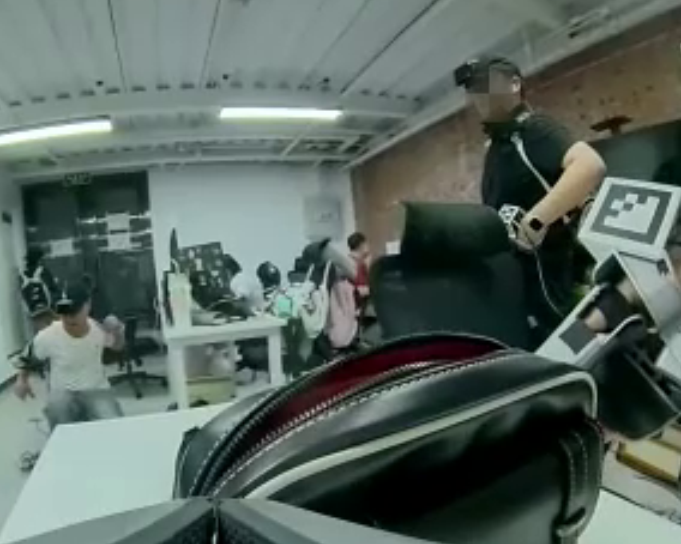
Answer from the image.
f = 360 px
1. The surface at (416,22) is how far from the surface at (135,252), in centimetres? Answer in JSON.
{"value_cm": 370.1}
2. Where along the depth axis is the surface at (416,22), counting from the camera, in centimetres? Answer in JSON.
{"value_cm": 266.1}
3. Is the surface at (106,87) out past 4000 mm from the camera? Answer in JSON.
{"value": false}
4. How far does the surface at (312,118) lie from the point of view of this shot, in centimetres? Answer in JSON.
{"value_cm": 430.4}
